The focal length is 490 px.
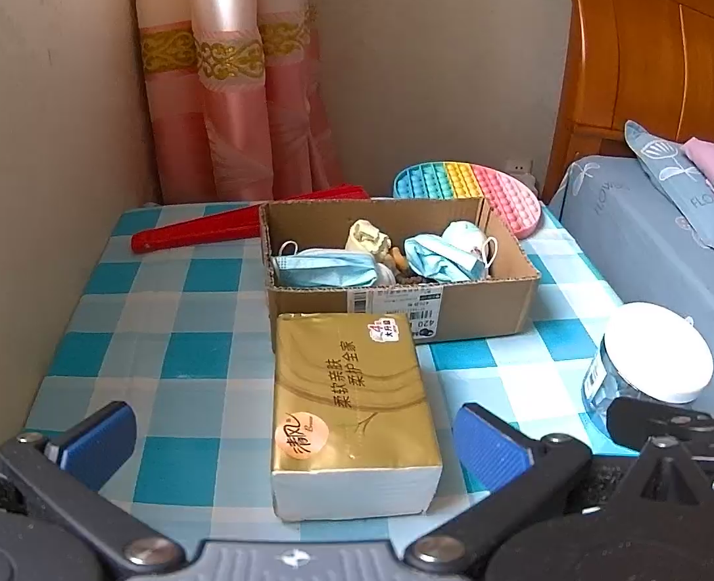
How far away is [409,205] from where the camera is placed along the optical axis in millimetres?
466

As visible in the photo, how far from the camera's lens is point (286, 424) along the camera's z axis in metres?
0.263

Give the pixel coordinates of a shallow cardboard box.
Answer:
(400, 270)

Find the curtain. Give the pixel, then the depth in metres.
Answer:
[229, 45], 0.511 metres

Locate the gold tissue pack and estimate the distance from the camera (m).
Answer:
[354,414], 0.272 m

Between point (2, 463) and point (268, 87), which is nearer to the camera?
point (2, 463)

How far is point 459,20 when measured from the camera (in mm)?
1062

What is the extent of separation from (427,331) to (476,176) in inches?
13.22

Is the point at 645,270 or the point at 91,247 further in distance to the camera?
the point at 645,270

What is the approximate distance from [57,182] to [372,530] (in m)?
0.387

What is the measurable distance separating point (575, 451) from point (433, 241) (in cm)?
33.0

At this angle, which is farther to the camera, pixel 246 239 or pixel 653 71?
pixel 653 71

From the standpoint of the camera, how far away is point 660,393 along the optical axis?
0.940 ft

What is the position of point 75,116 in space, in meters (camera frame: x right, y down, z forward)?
(-0.275, -0.176, 0.409)

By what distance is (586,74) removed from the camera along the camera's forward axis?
989 millimetres

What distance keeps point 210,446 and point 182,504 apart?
48mm

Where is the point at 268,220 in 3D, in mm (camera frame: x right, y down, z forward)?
(-81, -65, 447)

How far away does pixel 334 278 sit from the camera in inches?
14.95

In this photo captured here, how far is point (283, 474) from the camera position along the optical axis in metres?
0.239

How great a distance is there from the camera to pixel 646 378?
0.960 ft
